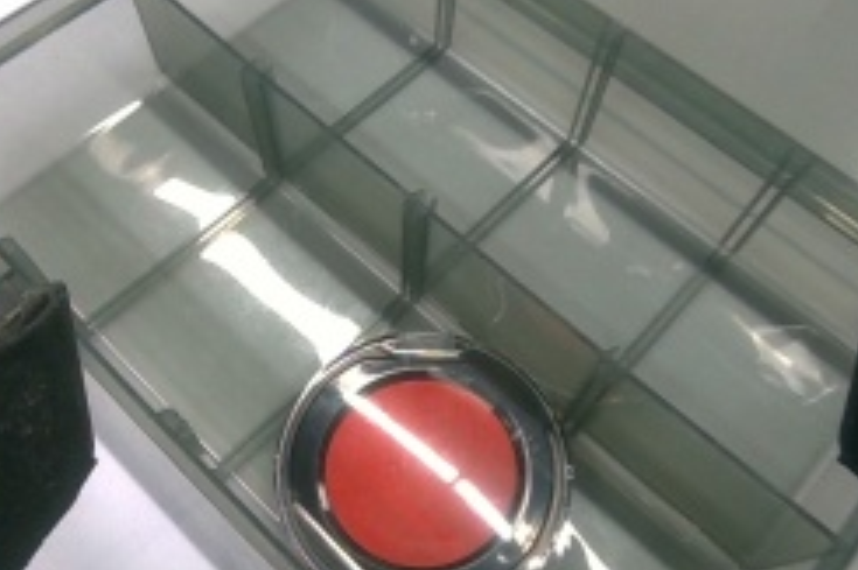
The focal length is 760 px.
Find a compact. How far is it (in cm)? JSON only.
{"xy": [421, 473], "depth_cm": 16.2}
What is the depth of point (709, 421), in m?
0.174
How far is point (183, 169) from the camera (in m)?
0.199
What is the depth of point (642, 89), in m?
0.179
